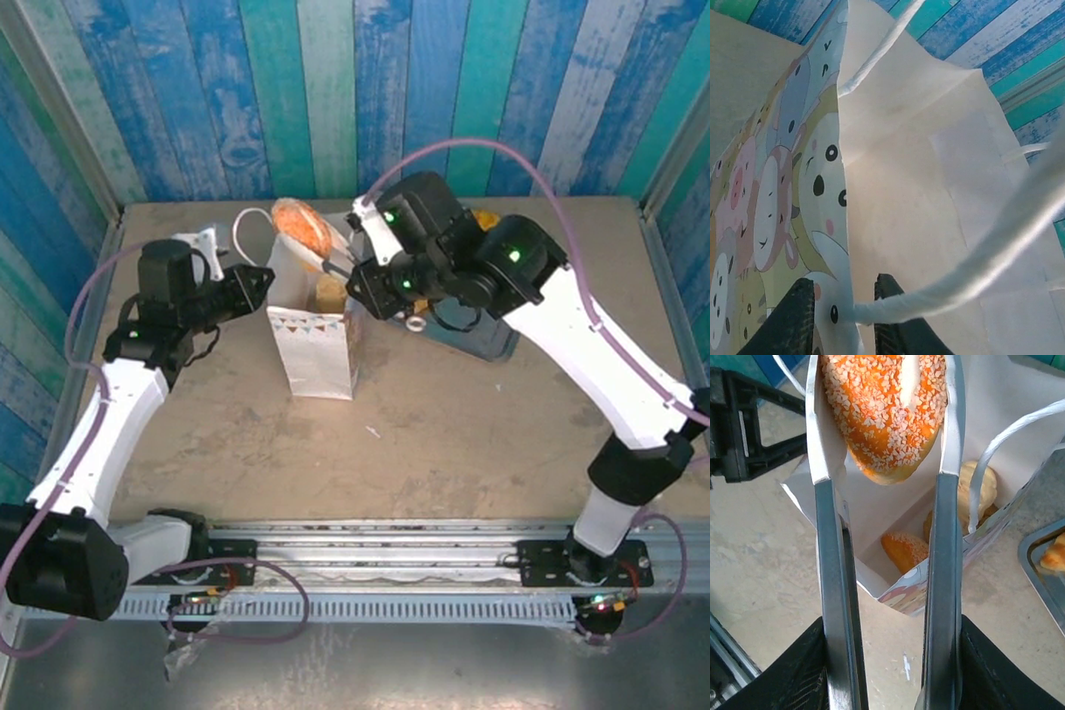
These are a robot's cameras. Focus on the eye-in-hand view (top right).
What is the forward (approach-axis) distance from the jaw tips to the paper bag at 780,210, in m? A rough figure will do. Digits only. 0.05
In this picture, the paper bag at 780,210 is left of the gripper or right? left
